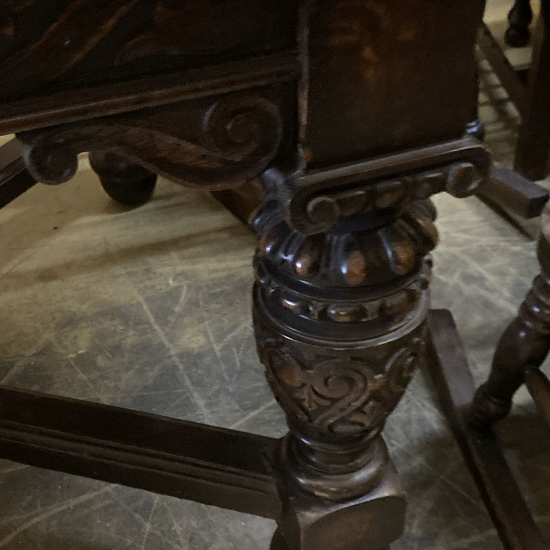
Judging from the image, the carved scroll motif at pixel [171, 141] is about 180 mm long.
